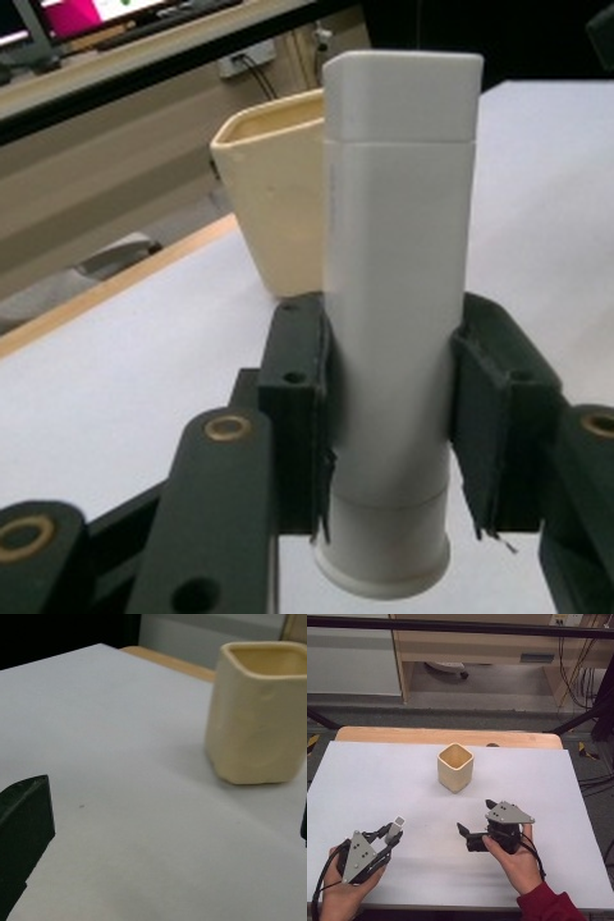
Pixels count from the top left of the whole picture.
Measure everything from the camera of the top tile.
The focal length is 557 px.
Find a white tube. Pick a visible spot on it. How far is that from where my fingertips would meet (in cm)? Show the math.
Where the fingertips would meet: pixel (376, 343), depth ≈ 11.4 cm
White tube: pixel (398, 321), depth ≈ 8.8 cm
Forward = object depth − fingertip depth = 8.8 − 11.4 = -2.6 cm
Right of the fingertips ≈ 0.1 cm
Down from the fingertips ≈ -0.5 cm
Distance = √(forward² + right² + down²) = √((-2.6)² + 0.1² + (-0.5)²) = 2.6 cm
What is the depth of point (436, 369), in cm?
9.1
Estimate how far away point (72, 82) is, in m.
1.261
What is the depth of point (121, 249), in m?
2.004
